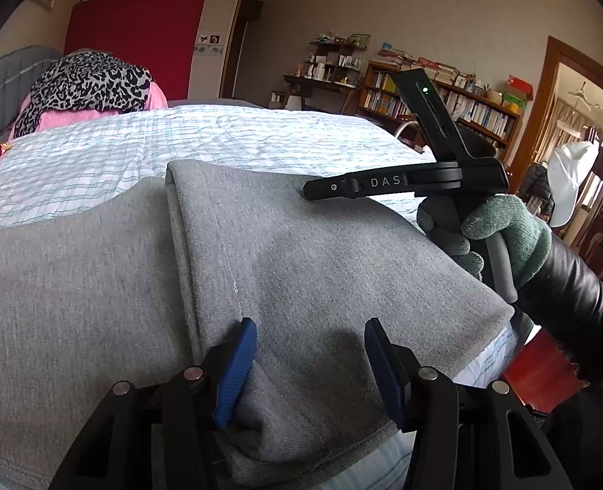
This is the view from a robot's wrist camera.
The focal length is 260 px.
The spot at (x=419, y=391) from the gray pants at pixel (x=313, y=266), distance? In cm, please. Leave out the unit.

9.9

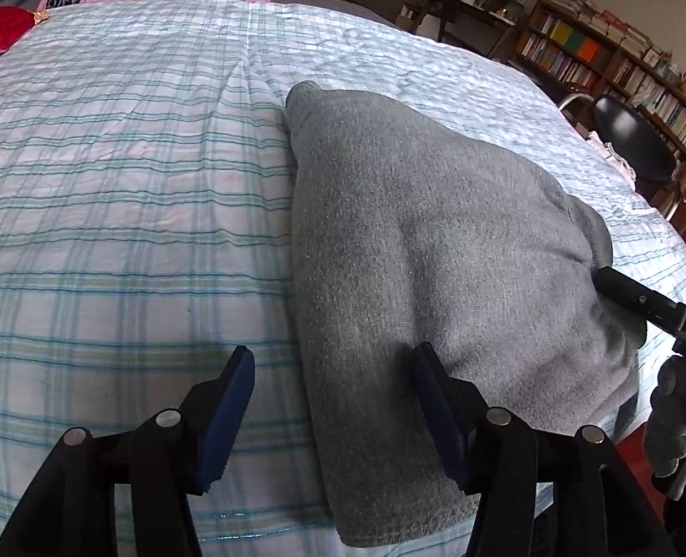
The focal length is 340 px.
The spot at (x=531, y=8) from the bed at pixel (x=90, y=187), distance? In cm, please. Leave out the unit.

321.6

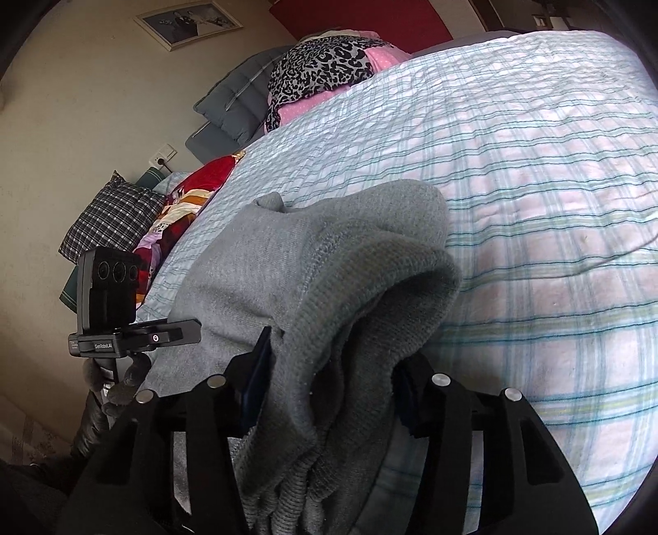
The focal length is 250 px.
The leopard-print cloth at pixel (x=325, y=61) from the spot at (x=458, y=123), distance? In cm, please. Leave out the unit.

88.5

